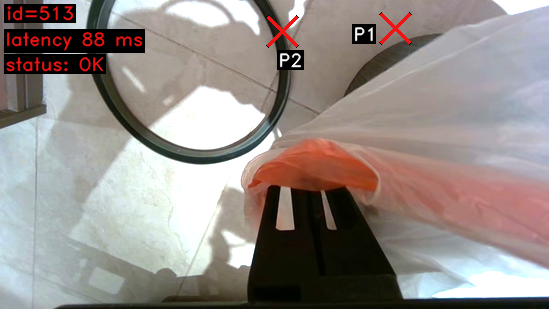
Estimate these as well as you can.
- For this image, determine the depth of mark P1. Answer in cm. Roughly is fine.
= 33
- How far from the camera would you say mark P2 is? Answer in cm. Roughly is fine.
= 35
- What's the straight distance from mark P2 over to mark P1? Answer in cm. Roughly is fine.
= 14
